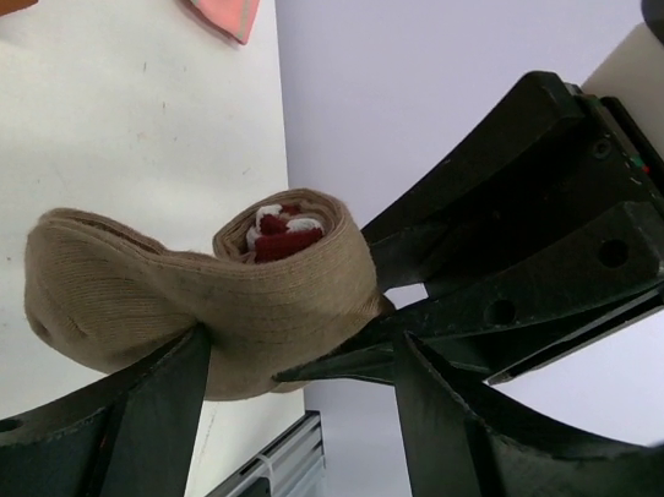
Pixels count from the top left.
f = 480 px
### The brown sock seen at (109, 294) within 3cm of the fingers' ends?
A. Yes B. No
B.

